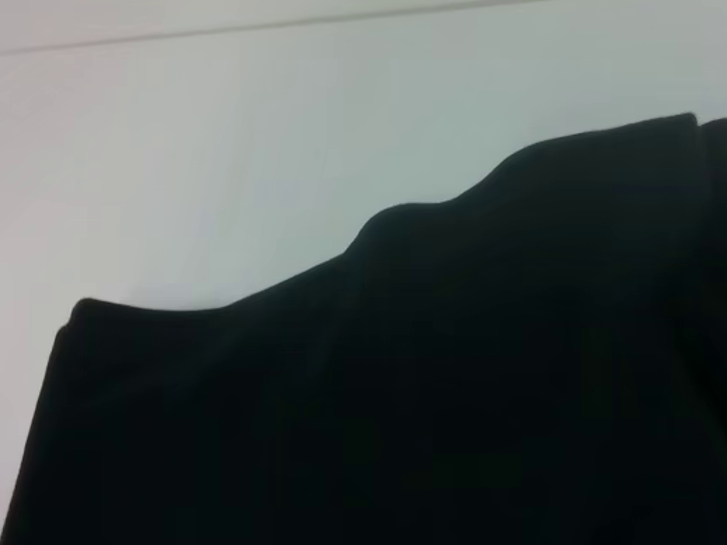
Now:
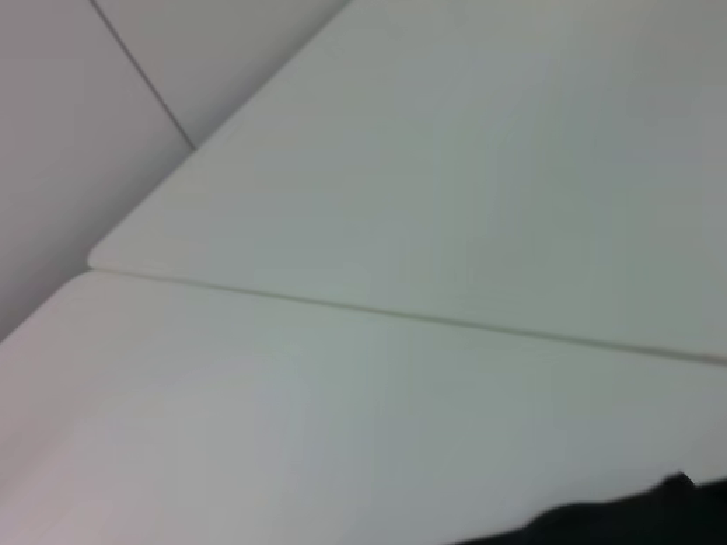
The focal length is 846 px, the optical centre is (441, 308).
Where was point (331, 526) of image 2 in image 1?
[241, 256]
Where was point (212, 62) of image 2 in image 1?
out of view
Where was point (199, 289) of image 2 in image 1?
[58, 52]
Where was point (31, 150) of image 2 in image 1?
out of view
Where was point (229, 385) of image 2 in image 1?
[105, 141]
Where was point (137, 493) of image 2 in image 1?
[19, 270]
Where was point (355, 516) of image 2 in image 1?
[266, 240]
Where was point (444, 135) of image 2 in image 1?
out of view
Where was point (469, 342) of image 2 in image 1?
[376, 35]
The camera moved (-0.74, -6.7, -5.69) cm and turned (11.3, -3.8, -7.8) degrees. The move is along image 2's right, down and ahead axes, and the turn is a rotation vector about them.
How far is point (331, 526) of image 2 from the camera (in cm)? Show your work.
In image 1: (241, 256)
Lens distortion: small
With the camera's turn undone = (241, 256) rotated by (-11.3, 3.8, 7.8) degrees = (296, 400)
Parallax in y = 400 - 526 = -126 px
Pixels from centre = 400 - 308 = 92 px
Depth = (focal length * move down - pixels from centre * move ahead) / parallax = (846 * (-6.7) - 92 * (-5.69)) / (-126) = (-5668.2 - (-523.48)) / (-126) = -5144.72 / (-126) = 40.8 cm
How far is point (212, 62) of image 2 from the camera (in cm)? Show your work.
In image 1: out of view, so can't triangulate
Depth by eye: about 87.2 cm
